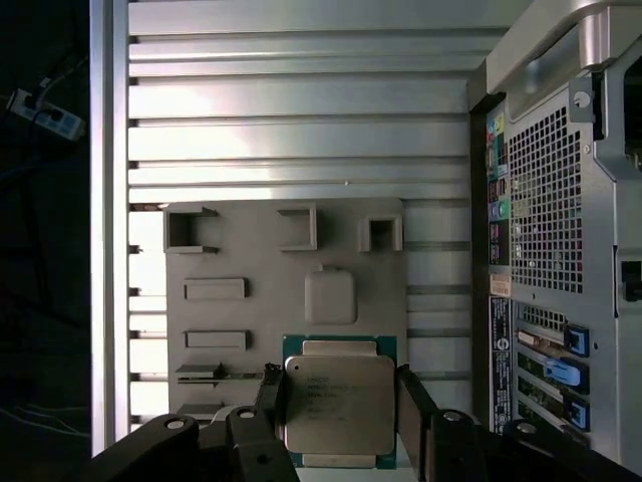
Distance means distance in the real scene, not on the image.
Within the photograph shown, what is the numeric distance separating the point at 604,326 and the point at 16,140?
1.522m

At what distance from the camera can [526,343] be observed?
1.048 feet

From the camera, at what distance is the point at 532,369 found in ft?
1.015

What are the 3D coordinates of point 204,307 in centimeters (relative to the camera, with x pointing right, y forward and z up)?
(-10.4, 36.1, -5.4)

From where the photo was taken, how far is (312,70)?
0.368 meters

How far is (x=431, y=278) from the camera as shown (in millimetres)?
364

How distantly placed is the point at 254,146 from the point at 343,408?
0.277 meters

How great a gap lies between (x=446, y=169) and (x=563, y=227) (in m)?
0.143

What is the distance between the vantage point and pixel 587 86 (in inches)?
8.27

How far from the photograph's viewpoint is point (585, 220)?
0.711ft

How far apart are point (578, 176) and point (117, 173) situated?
36.9 centimetres

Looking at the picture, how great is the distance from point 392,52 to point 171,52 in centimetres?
20.8

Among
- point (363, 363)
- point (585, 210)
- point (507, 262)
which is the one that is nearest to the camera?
point (363, 363)

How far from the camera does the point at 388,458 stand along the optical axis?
5.95 inches

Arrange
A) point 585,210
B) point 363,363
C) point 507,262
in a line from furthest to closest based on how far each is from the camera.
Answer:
point 507,262, point 585,210, point 363,363

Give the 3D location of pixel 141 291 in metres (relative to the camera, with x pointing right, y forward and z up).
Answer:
(-0.167, 0.373, -0.041)

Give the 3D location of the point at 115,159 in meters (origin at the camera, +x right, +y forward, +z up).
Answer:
(-0.192, 0.372, 0.084)

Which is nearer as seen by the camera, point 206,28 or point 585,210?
point 585,210

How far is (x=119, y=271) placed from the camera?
371 mm

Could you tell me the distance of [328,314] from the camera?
0.723ft

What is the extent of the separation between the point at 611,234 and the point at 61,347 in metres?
1.411

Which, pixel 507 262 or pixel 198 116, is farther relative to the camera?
pixel 198 116

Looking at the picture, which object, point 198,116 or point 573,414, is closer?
point 573,414
